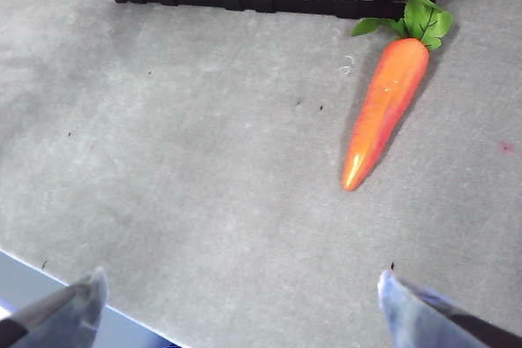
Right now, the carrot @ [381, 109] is 10.0 in from the gripper tips.
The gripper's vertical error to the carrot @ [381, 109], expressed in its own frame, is 1.0 in up.
